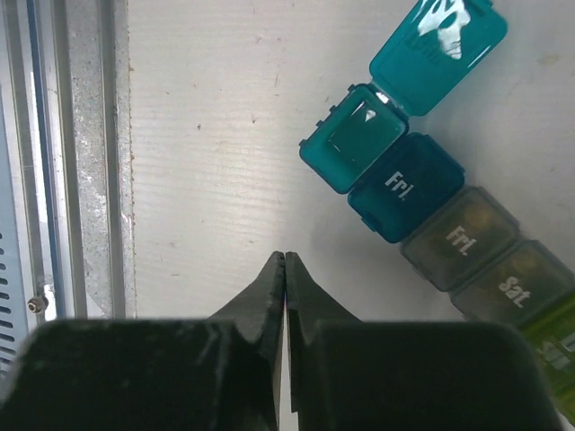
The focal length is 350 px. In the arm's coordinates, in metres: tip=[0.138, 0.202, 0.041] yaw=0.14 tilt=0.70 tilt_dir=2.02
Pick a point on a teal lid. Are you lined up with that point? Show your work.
Teal lid: at (444, 36)
Where the gripper would land if lowered vertically: (299, 241)
Gap right in the picture ~ 0.056 m
Gap up in the picture ~ 0.084 m
Picture right, in the arm's axes = (cos(yaw), sin(yaw)) = (cos(0.14), sin(0.14)) = (0.990, 0.140)
Picture up, in the arm's axes = (-sin(yaw), cos(yaw)) = (-0.140, 0.990)
Move = gap right * picture right + gap up * picture up = 0.056 * (0.990, 0.140) + 0.084 * (-0.140, 0.990) = (0.044, 0.091) m
Target = tip + move = (0.138, 0.202) + (0.044, 0.091) = (0.182, 0.293) m
Length of the move = sqrt(0.044**2 + 0.091**2) = 0.101 m
Lined up (within 0.02 m)? 0.101 >= 0.02, so no
